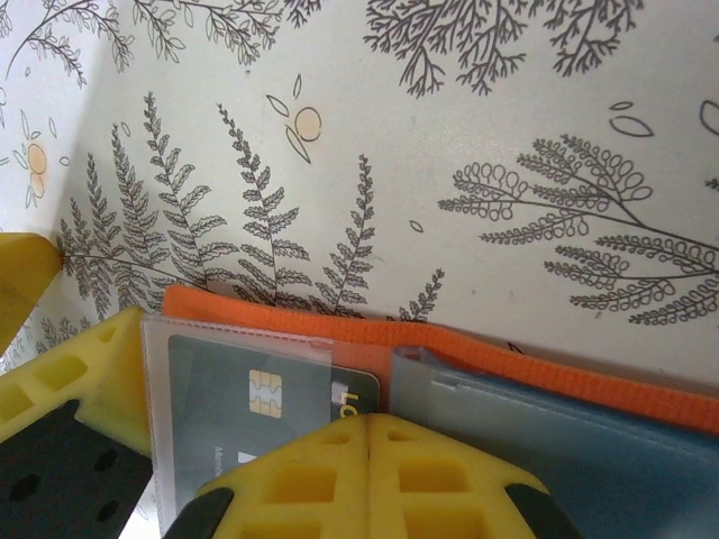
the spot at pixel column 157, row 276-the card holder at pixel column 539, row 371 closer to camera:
the card holder at pixel column 539, row 371
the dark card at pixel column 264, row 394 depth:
10 cm
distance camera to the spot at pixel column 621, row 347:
7 cm
